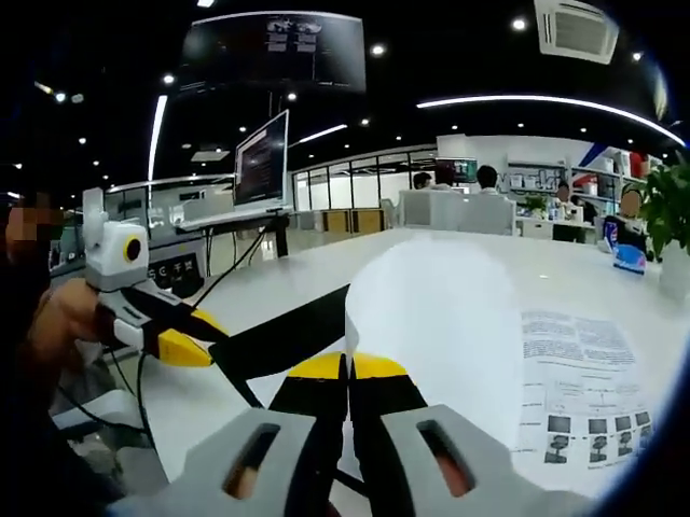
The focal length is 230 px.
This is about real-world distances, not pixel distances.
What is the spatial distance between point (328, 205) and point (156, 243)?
180.45 inches

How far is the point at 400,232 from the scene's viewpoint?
1.060 m

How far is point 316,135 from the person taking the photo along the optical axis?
14.554ft

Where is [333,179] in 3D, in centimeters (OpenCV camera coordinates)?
(-31.0, -186.7, 538.7)

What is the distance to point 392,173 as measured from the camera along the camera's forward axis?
17.116 feet

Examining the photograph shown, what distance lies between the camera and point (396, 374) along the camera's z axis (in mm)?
80

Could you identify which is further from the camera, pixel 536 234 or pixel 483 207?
pixel 536 234

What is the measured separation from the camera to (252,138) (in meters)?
0.588

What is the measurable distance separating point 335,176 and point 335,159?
0.419 meters

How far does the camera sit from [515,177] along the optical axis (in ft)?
11.595

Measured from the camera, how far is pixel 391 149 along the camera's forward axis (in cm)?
507.1

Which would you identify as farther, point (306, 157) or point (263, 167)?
point (306, 157)

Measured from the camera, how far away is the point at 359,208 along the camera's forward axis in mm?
5455

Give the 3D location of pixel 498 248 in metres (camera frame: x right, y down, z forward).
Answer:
(0.498, -0.021, 0.619)

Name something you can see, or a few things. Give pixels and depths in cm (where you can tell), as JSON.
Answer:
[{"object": "monitor", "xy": [264, 162], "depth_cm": 53.8}, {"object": "printed page", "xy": [582, 366]}]

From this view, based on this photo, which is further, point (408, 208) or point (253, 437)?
point (408, 208)

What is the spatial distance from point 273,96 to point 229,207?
18.194 feet

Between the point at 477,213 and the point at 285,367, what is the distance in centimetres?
125.6
